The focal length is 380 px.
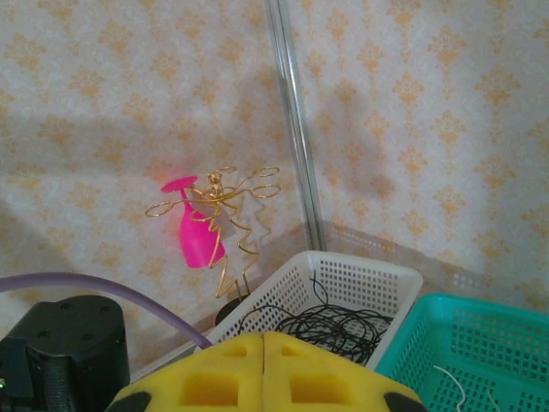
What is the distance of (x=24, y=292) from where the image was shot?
2.116 ft

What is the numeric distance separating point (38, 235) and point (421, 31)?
0.70 metres

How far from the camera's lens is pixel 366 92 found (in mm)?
701

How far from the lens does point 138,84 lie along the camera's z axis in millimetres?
682

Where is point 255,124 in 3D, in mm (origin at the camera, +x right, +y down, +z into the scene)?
(-43, -178, 836)

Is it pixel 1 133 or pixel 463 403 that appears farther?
pixel 1 133

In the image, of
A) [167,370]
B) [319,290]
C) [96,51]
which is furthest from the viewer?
[319,290]

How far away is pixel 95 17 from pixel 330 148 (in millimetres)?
509

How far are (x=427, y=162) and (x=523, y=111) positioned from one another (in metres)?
0.17

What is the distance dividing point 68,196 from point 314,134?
0.52m

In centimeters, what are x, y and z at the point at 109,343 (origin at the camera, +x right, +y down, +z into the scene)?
(-10.1, 8.4, 22.7)

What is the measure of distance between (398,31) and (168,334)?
737mm

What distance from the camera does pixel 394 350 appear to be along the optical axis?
0.52 m

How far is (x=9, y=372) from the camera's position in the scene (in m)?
0.23

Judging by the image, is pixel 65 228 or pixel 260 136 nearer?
pixel 65 228

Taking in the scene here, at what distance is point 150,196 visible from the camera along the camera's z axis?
0.74 m

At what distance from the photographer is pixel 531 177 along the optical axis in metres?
0.52

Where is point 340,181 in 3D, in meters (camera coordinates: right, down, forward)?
(0.147, -0.055, 0.853)

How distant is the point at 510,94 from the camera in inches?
19.91

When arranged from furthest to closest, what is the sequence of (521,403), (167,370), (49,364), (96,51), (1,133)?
1. (96,51)
2. (1,133)
3. (521,403)
4. (49,364)
5. (167,370)

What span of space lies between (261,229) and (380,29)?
0.49m

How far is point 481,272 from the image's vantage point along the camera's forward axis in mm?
641

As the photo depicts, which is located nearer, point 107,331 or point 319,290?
point 107,331
